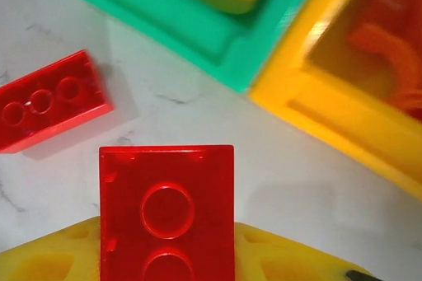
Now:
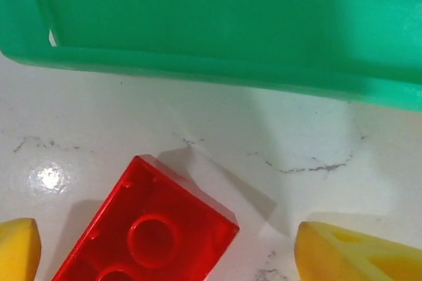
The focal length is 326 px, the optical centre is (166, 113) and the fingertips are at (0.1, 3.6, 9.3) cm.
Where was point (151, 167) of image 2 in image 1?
[87, 56]
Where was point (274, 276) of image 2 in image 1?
[127, 142]
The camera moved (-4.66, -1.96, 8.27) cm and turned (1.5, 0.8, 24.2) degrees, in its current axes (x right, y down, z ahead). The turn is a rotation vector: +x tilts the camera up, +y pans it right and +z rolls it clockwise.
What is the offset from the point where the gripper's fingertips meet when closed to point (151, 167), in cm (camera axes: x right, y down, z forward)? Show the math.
In image 1: (87, 56)
Lens distortion: small
With the camera's turn undone = (87, 56) rotated by (-1.5, -0.8, -24.2) degrees = (68, 103)
Parallax in x = 68 − 151 = -83 px
Pixels from centre = 68 − 166 = -98 px
Depth = (focal length × move right − pixels from centre × move ahead) / parallax = (326 × (-4.66) − (-98) × 8.27) / (-83) = (-1519.16 − (-810.46)) / (-83) = -708.7 / (-83) = 8.5 cm
Right of the camera = (x − centre x) × depth / focal length = (151 − 166) × 8.5 / 326 = -0.4 cm
Down from the camera = (y − centre y) × depth / focal length = (167 − 113) × 8.5 / 326 = 1.4 cm
From the fingertips = (right, down, depth) − fingertips = (-0.4, 1.4, 8.5) − (0.1, 3.6, 9.3) = (-0.5, -2.2, -0.8) cm
Would the fingertips close on that exact spot? no
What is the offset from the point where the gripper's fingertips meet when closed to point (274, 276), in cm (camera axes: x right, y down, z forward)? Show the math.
In image 1: (127, 142)
Lens distortion: small
With the camera's turn undone = (127, 142) rotated by (-1.5, -0.8, -24.2) degrees = (140, 165)
Parallax in x = 140 − 274 = -134 px
Pixels from centre = 140 − 166 = -26 px
Depth = (focal length × move right − pixels from centre × move ahead) / parallax = (326 × (-4.66) − (-26) × 8.27) / (-134) = (-1519.16 − (-215.02)) / (-134) = -1304.14 / (-134) = 9.7 cm
Right of the camera = (x − centre x) × depth / focal length = (274 − 166) × 9.7 / 326 = 3.2 cm
Down from the camera = (y − centre y) × depth / focal length = (276 − 113) × 9.7 / 326 = 4.8 cm
From the fingertips = (right, down, depth) − fingertips = (3.2, 4.8, 9.7) − (0.1, 3.6, 9.3) = (3.1, 1.2, 0.4) cm
Would the fingertips close on that exact spot? maybe
